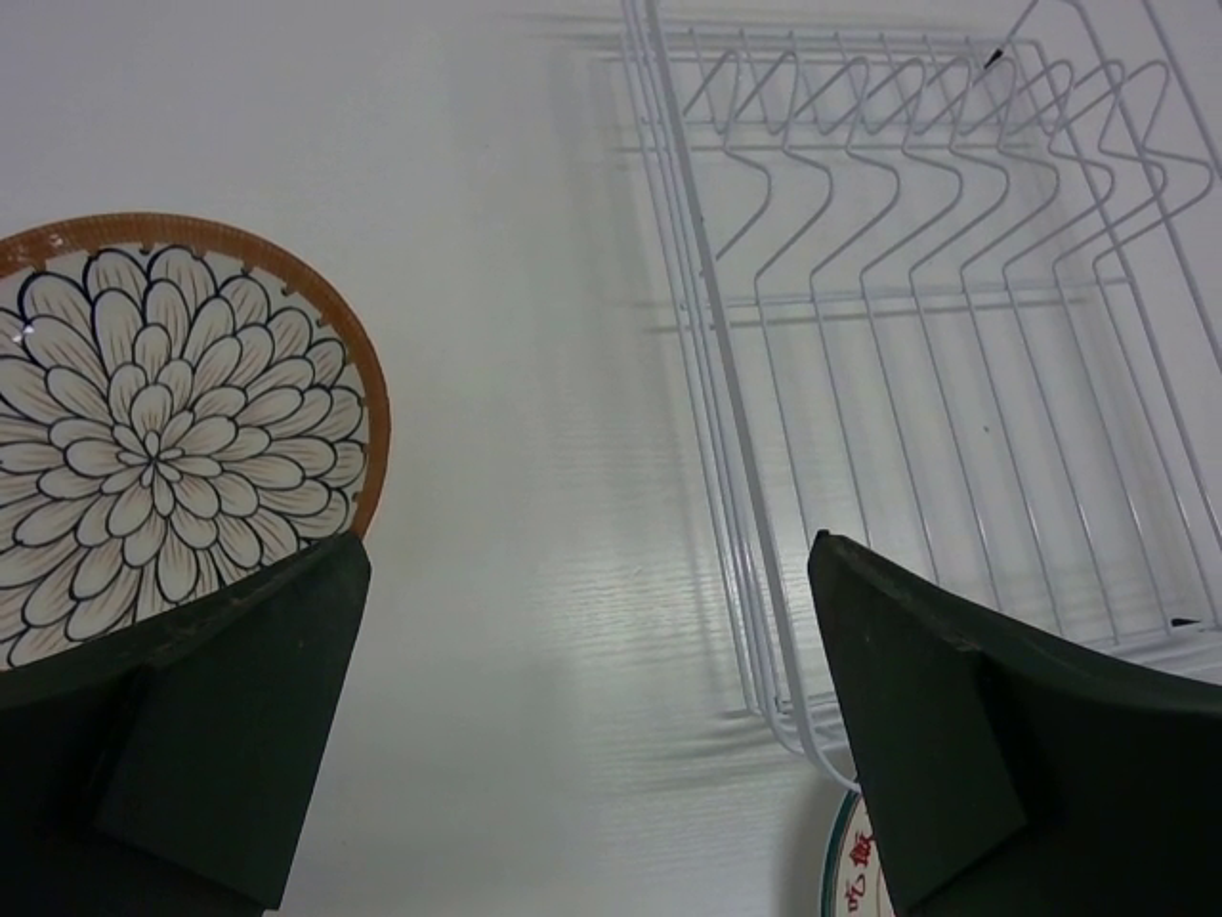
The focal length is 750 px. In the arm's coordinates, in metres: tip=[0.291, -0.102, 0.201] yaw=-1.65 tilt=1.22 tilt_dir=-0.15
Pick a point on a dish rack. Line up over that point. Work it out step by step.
Dish rack: at (930, 243)
Spot straight below the gripper: (517, 648)
Error right in the image ≈ 0.229 m
Error up in the image ≈ 0.232 m
Image right, in the arm's axes = (cos(yaw), sin(yaw)) = (cos(-1.65), sin(-1.65)) = (-0.079, -0.997)
Image up, in the arm's axes = (-sin(yaw), cos(yaw)) = (0.997, -0.079)
Move = error right × image right + error up × image up = 0.229 × (-0.079, -0.997) + 0.232 × (0.997, -0.079) = (0.213, -0.247) m
New position = tip + move = (0.291, -0.102) + (0.213, -0.247) = (0.504, -0.349) m
Length of the move = √(0.213² + (-0.247)²) = 0.326 m
Already lined up (within 0.02 m)? 0.326 ≥ 0.02, so no
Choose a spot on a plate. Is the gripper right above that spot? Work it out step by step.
Plate: at (197, 411)
Spot straight below the gripper: (517, 648)
Error right in the image ≈ -0.145 m
Error up in the image ≈ 0.098 m
Image right, in the arm's axes = (cos(yaw), sin(yaw)) = (cos(-1.65), sin(-1.65)) = (-0.079, -0.997)
Image up, in the arm's axes = (-sin(yaw), cos(yaw)) = (0.997, -0.079)
Move = error right × image right + error up × image up = -0.145 × (-0.079, -0.997) + 0.098 × (0.997, -0.079) = (0.109, 0.137) m
New position = tip + move = (0.291, -0.102) + (0.109, 0.137) = (0.400, 0.035) m
Length of the move = √(0.109² + 0.137²) = 0.175 m
Lined up (within 0.02 m)? 0.175 ≥ 0.02, so no
